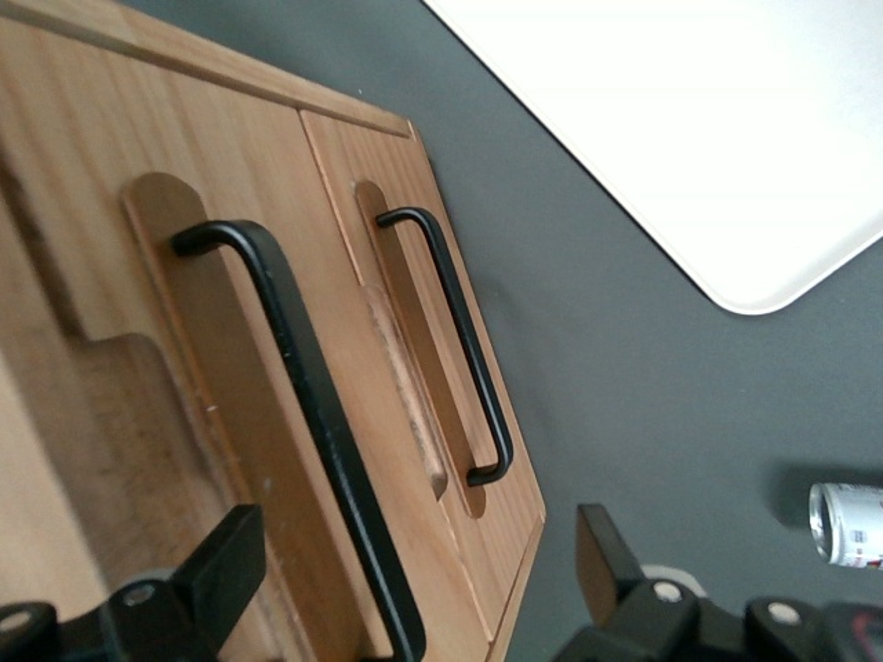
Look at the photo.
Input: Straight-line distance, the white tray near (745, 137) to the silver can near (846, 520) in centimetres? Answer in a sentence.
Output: The 3D distance between the white tray near (745, 137) and the silver can near (846, 520) comes to 26.0 cm.
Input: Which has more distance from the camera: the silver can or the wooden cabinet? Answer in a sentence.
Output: For the wooden cabinet versus the silver can, the deeper object is the silver can.
